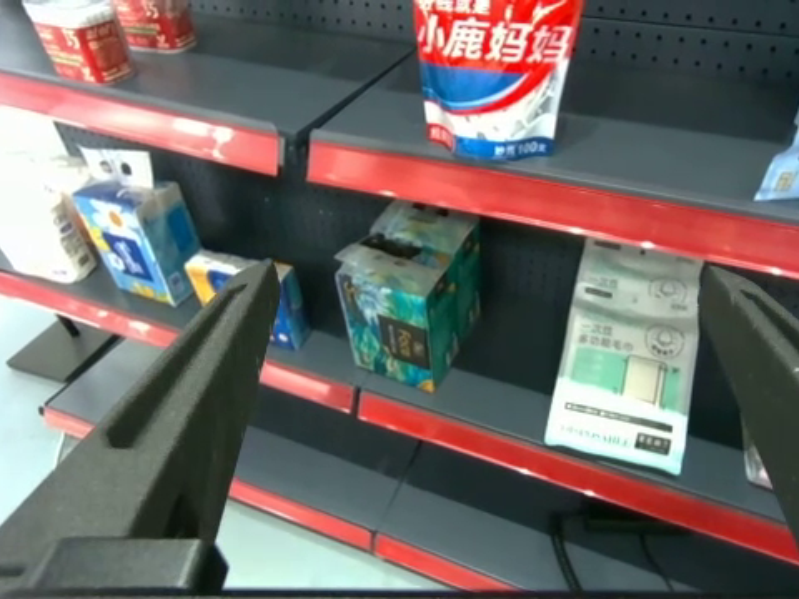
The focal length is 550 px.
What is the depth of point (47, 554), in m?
0.064
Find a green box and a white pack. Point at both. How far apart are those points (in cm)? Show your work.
Green box: at (405, 287), depth ~ 65.7 cm
White pack: at (628, 340), depth ~ 71.6 cm
Offset in the image plane ~ 29.5 cm
Depth offset = 71.6 - 65.7 = 5.9 cm
Straight-line distance = sqrt(offset in the image plane**2 + depth offset**2) = sqrt(29.5**2 + 5.9**2) = 30.1 cm
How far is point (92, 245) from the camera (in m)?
0.894
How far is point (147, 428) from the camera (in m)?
0.085
